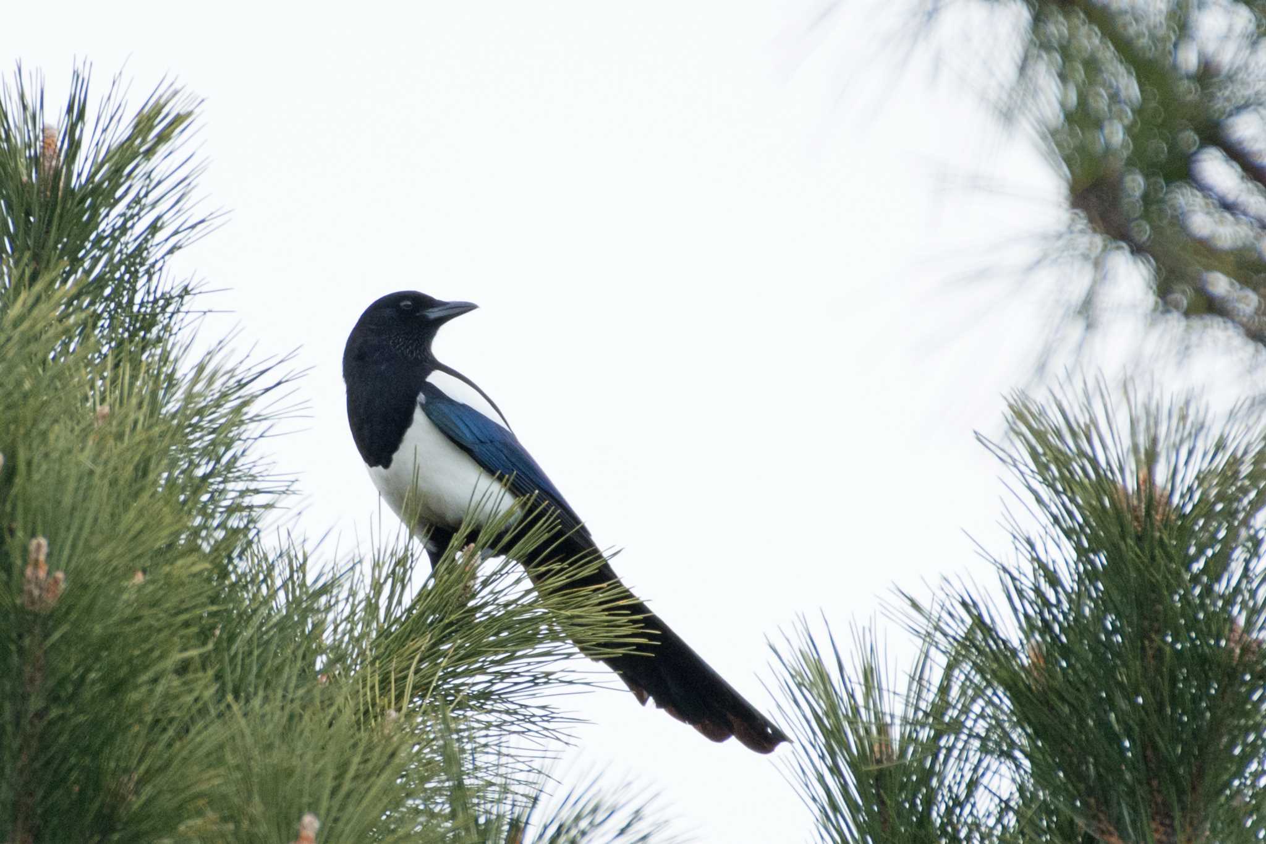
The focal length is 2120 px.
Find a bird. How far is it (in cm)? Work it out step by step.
Position in the image: (488, 480)
Opposite edges: (351, 332), (753, 749)
Size in the image = √((753 - 351)² + (749 - 332)²) = 579 px
Real size ≈ 40.0 cm
Depth = focal length × real size / size in the image = 2120 × 40.0 / 579 = 146.5 cm
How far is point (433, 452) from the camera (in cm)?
146.0
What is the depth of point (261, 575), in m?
0.947
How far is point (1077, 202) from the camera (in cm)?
112.3
